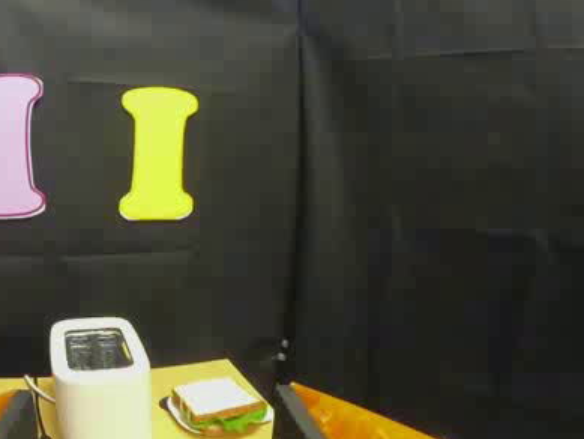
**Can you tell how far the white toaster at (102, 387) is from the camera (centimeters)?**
52.4 centimeters.

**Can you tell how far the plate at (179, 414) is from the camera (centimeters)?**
68.2 centimeters.

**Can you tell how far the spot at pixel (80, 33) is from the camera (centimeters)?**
89.4 centimeters.

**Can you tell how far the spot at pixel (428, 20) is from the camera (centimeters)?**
97.8 centimeters.

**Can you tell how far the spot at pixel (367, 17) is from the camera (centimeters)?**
110.0 centimeters.

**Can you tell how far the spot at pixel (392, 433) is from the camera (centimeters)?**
11.8 centimeters.

